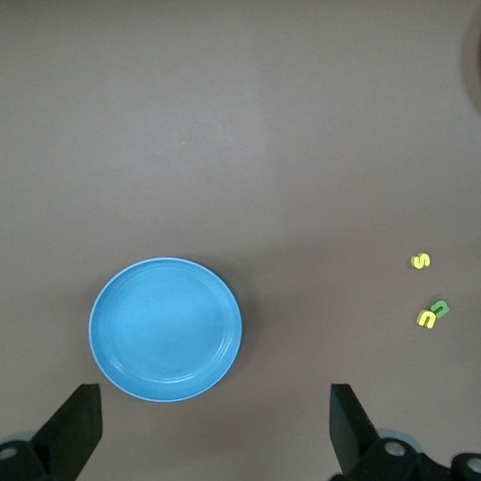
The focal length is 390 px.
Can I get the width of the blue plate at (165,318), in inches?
About 7.8 in
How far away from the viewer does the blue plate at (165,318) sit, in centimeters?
About 52.8 cm
